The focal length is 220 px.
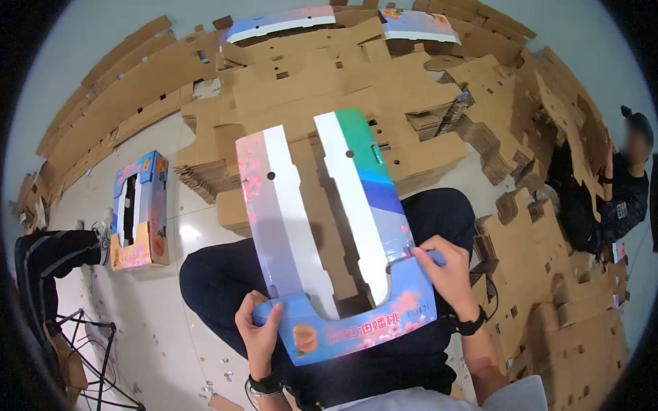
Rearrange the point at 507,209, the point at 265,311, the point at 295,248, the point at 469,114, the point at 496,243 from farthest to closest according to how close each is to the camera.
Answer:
1. the point at 469,114
2. the point at 507,209
3. the point at 496,243
4. the point at 295,248
5. the point at 265,311

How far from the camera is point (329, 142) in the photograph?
360 millimetres

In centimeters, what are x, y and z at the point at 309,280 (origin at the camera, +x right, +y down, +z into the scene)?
(-2.9, 11.2, 31.2)

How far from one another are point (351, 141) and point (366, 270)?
0.21 m

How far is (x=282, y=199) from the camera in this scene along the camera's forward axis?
13.35 inches

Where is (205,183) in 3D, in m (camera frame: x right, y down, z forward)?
(-0.345, -0.060, 0.537)

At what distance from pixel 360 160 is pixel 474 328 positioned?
13.75 inches

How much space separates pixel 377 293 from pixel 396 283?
0.04 meters

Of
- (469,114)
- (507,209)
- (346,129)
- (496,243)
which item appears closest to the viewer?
(346,129)

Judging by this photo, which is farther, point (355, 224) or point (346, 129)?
point (346, 129)

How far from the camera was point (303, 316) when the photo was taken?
29.0 centimetres

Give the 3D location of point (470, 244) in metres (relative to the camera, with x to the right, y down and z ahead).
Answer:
(0.285, 0.079, 0.371)

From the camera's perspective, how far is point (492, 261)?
484mm

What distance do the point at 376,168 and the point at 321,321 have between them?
0.847ft

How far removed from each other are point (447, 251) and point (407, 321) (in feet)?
0.43

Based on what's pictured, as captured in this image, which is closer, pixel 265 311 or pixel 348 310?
pixel 265 311

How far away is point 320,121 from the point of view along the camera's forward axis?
1.210ft

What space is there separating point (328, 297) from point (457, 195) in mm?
328

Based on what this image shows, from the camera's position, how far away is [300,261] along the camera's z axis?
1.043ft

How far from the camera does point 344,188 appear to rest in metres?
0.34

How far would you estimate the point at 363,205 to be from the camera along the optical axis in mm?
338

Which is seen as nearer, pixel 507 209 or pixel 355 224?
pixel 355 224

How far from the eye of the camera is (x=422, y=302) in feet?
0.98
